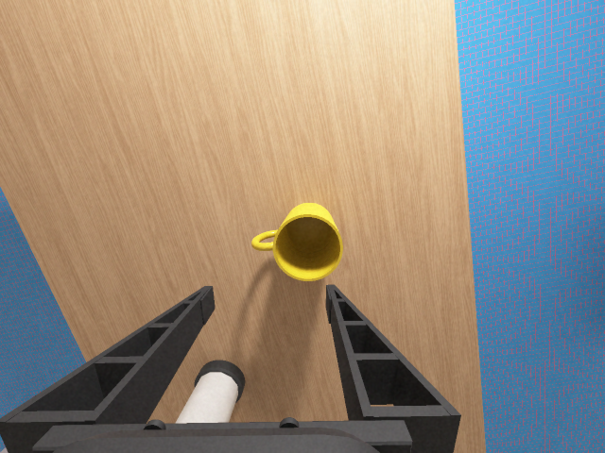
Input: From the point at (x=208, y=130), how far is the mug @ (x=304, y=243) (mm)? Tell me briefly.
Output: Best guess: 223 mm.
Input: So how far away from us is the point at (x=291, y=267) in this picture (mm)? Answer in a sentence.
Output: The camera is 273 mm from the point at (x=291, y=267).
Input: Under 620 mm from the camera, the mug @ (x=304, y=243)? Yes or no?
Output: Yes
Input: How far does the point at (x=518, y=26) lie from the point of view of this shot (mm)? Answer in a sentence.
Output: It's roughly 791 mm from the lens.
Input: How far away does the point at (x=53, y=22) sit from the point where this was shot (mm)? Answer in a sentence.
Output: It's about 311 mm away.
